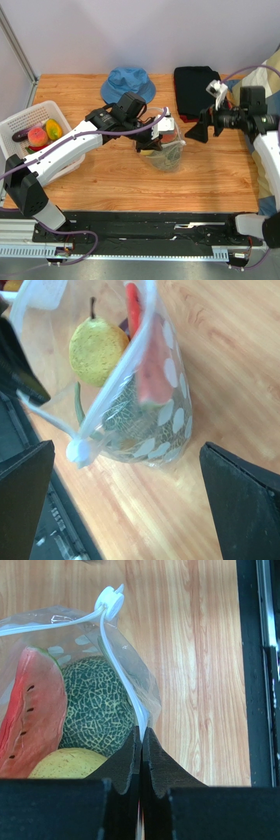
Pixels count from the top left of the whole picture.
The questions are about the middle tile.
Relative to the end effector, the yellow pear at <96, 344> falls on the left.
Along the tool axis, the yellow pear at <96, 344> sits beyond the tool tip by 14.5 cm.
